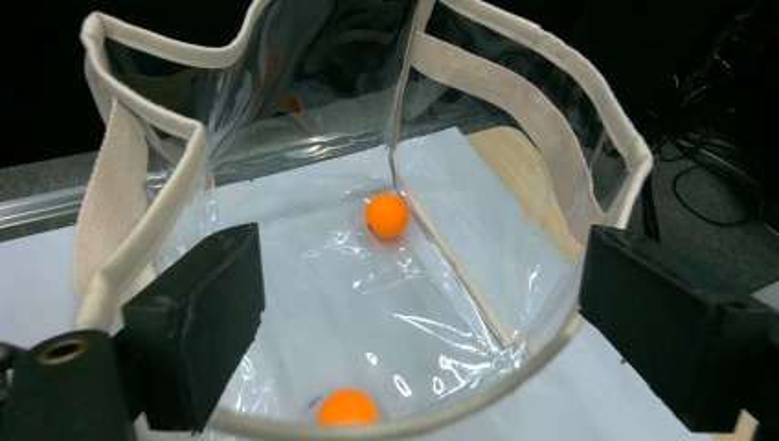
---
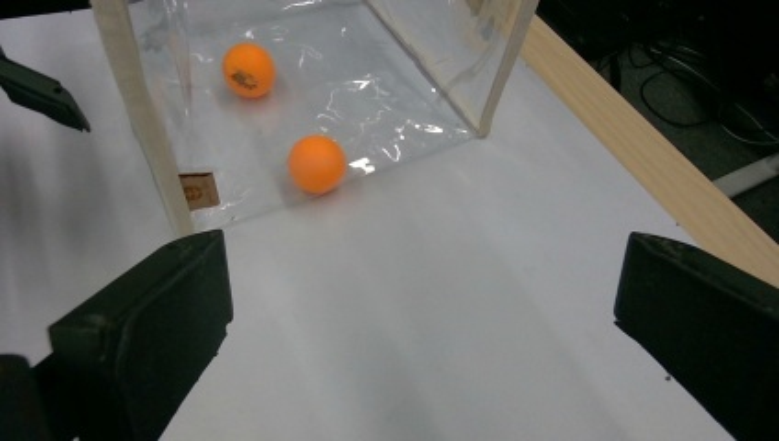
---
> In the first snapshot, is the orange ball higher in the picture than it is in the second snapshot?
No.
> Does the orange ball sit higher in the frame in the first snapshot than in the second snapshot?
No.
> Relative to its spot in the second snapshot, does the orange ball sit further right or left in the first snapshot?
Right.
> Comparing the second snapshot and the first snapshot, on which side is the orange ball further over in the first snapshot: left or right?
Right.
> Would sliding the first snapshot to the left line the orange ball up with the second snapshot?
Yes.
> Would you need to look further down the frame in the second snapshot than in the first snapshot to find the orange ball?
No.
